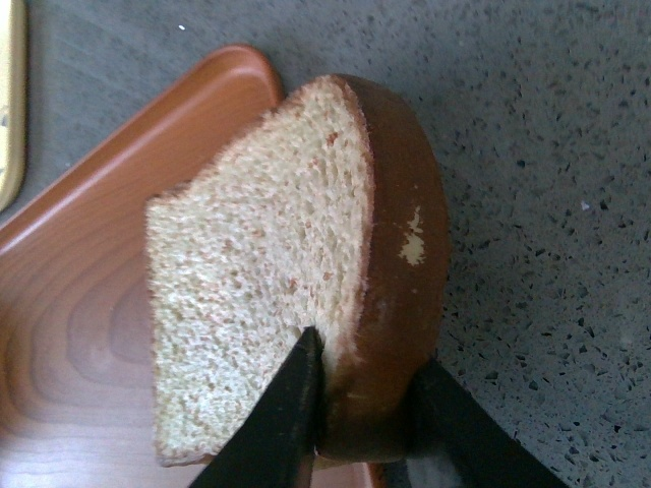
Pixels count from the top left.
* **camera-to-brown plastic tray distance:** 230 mm
